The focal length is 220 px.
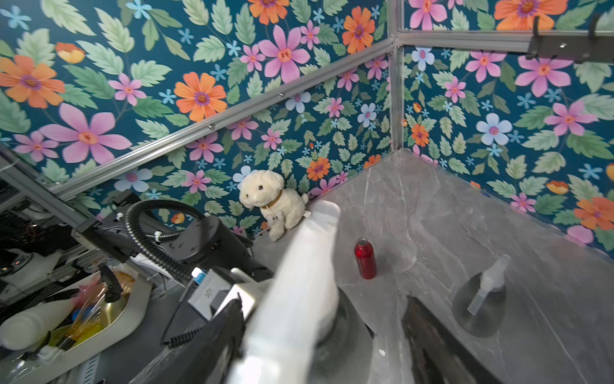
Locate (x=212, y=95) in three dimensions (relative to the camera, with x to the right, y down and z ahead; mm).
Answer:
(-273, -224, 562)

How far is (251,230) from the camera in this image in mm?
828

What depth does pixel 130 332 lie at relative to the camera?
0.618m

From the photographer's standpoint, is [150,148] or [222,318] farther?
[150,148]

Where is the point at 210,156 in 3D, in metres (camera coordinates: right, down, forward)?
(-0.316, -0.087, 0.637)

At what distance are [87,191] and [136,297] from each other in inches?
12.31

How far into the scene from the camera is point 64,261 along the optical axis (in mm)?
923

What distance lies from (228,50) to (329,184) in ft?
1.835

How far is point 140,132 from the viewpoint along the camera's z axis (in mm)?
529

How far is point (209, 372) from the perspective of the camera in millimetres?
71

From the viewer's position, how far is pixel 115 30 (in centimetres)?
43.7

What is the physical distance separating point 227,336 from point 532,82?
0.691 m

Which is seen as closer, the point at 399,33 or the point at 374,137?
the point at 399,33

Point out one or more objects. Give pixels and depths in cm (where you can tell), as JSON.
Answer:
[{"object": "small red bottle", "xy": [365, 258], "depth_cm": 52.1}, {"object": "cream plush dog", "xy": [274, 203], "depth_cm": 71.9}, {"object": "cluttered tray", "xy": [66, 319], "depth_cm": 62.7}, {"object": "nozzle", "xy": [299, 292]}]

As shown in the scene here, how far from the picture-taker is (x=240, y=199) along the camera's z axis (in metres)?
0.713

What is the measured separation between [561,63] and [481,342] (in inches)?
21.08

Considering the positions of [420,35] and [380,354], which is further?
[420,35]

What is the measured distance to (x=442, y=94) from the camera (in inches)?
26.41
